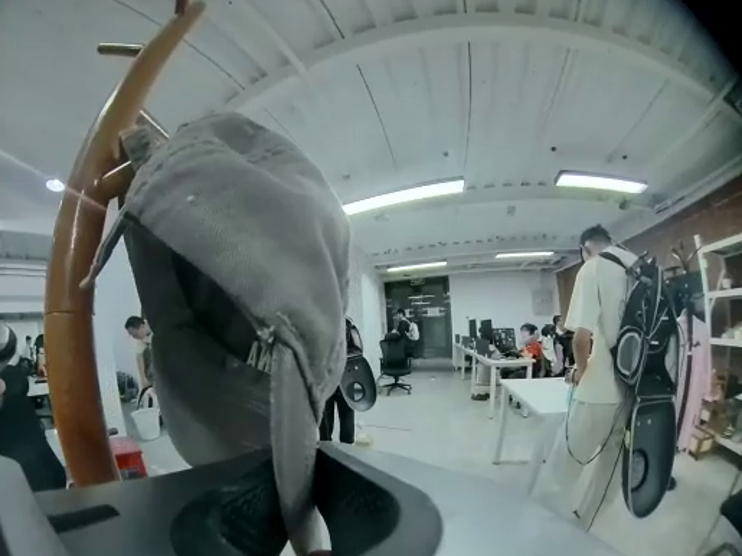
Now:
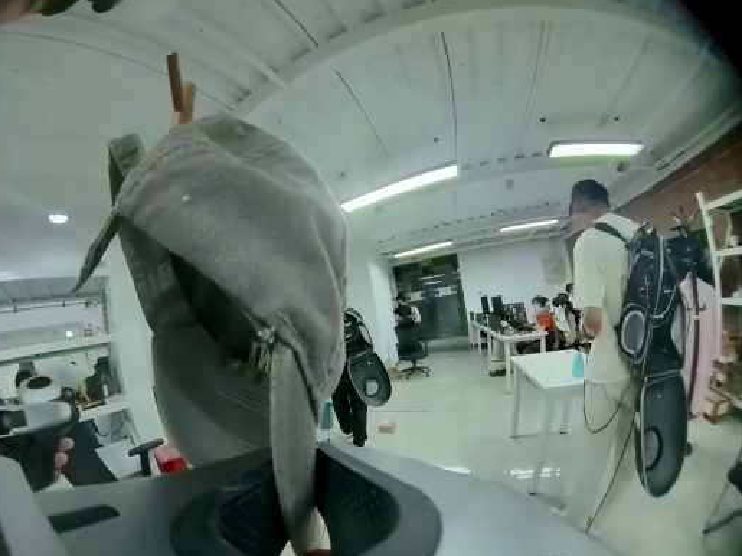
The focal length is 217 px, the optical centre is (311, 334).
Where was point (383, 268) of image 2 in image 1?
[375, 282]
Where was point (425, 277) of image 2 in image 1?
[415, 296]
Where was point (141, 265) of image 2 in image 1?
moved
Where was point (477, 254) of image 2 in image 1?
[469, 278]
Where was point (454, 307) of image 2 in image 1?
[440, 329]
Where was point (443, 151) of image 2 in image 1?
[451, 166]
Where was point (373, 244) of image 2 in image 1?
[368, 255]
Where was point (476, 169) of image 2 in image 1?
[480, 190]
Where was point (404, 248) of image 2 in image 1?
[398, 263]
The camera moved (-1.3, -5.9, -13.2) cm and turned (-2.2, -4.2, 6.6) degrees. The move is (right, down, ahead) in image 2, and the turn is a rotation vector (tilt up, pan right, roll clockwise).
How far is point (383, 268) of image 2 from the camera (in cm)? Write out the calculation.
In image 1: (375, 282)
Lens distortion: small
Without the rotation = (375, 282) rotated by (2.2, 4.2, -6.6) degrees = (386, 264)
Shift in y = 264 − 268 = -4 px, too small to triangulate
Estimated depth ≈ 471.2 cm
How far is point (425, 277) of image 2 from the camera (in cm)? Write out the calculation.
In image 1: (415, 296)
Lens distortion: too large to triangulate
Estimated depth ≈ 485.4 cm
